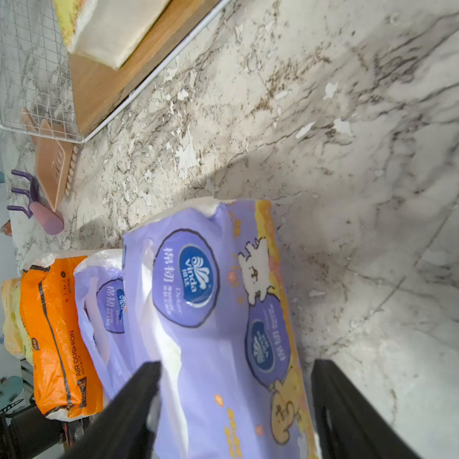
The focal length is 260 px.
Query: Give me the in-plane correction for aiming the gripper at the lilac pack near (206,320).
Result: Left by 0.5 inches / up by 0.1 inches.
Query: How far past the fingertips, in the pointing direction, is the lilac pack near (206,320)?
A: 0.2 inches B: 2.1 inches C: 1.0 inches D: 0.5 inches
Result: C
